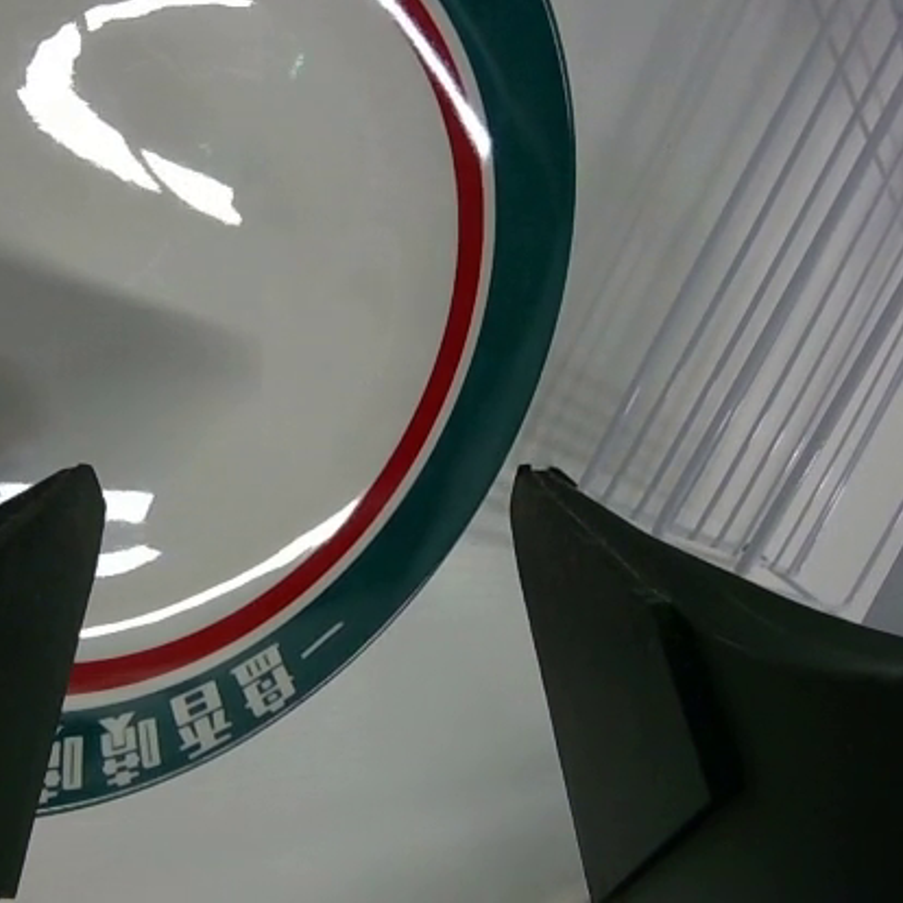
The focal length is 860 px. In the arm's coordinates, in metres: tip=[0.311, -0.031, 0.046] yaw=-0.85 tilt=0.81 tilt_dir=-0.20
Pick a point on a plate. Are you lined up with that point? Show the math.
Plate: pixel (149, 171)
Going straight down, the gripper lands at: (177, 408)
Gap right in the picture ≈ -0.002 m
Gap up in the picture ≈ 0.049 m
Picture right, in the arm's axes = (cos(yaw), sin(yaw)) = (cos(-0.85), sin(-0.85)) = (0.660, -0.751)
Picture up, in the arm's axes = (-sin(yaw), cos(yaw)) = (0.751, 0.660)
Move = gap right × picture right + gap up × picture up = -0.002 × (0.660, -0.751) + 0.049 × (0.751, 0.660) = (0.035, 0.034) m
New position = tip + move = (0.311, -0.031) + (0.035, 0.034) = (0.346, 0.003) m
Length of the move = √(0.035² + 0.034²) = 0.049 m
Lined up (within 0.02 m)? 0.049 ≥ 0.02, so no
